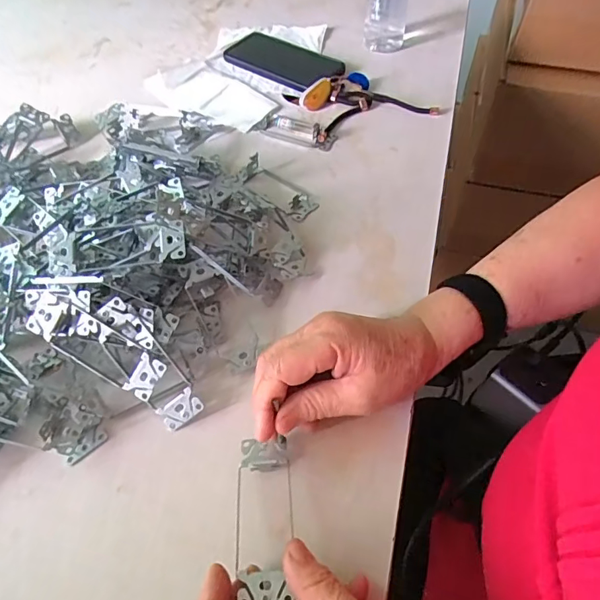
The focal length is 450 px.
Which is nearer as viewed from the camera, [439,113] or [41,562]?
[41,562]

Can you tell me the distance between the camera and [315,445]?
1.118 ft

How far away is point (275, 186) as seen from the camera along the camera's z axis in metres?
0.490

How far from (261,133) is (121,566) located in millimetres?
453

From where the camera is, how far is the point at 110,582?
0.959ft

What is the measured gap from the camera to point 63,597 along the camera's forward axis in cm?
28.9

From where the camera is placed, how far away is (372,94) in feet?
1.839

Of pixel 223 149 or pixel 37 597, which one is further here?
pixel 223 149

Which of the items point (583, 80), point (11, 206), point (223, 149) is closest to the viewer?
point (11, 206)

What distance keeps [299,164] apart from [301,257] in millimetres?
143

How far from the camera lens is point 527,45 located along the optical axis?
69.5 centimetres

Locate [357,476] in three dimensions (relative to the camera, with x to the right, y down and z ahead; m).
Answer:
(0.041, 0.128, 0.329)

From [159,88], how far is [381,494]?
1.799ft

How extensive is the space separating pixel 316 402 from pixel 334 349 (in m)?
0.041

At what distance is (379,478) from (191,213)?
0.265 metres

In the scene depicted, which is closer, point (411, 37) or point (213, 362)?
point (213, 362)

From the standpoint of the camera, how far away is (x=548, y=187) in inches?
33.93

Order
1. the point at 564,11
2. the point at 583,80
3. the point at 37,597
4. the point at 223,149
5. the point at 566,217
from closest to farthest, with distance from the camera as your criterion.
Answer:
1. the point at 37,597
2. the point at 566,217
3. the point at 223,149
4. the point at 564,11
5. the point at 583,80

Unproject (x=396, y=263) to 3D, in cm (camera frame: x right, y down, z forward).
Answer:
(9.2, -3.5, 43.2)

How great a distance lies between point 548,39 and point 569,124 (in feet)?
0.488

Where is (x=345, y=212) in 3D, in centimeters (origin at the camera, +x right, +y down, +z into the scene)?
(4.7, -9.0, 46.9)

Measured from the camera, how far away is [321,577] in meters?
0.254

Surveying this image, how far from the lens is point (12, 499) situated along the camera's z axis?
323 mm
